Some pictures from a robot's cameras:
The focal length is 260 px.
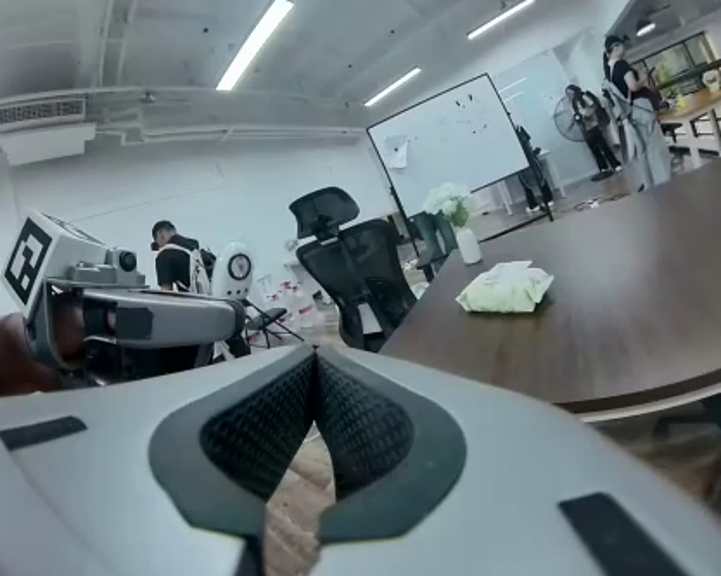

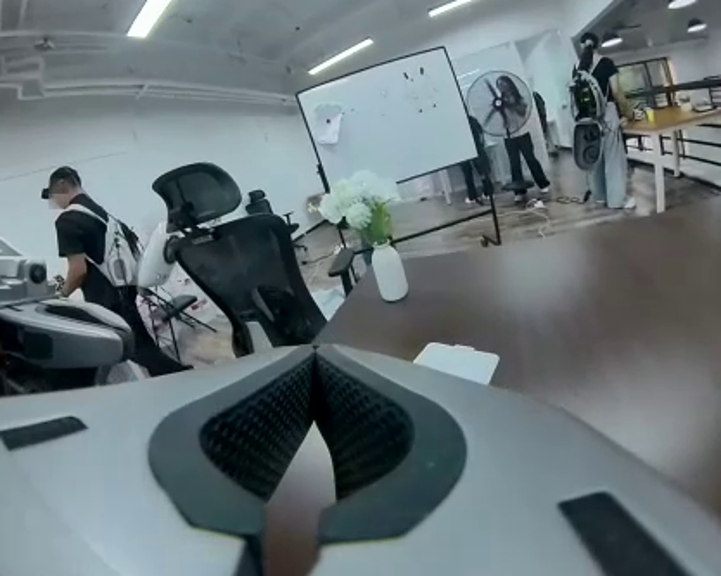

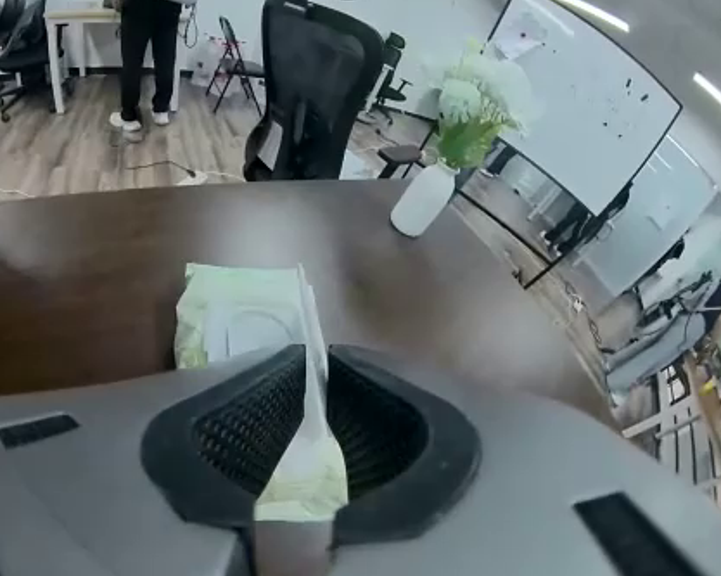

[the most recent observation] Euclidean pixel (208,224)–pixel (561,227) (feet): 13.9
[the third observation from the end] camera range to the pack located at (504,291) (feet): 1.7
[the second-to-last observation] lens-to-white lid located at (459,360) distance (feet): 1.0
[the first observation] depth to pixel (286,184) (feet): 13.2
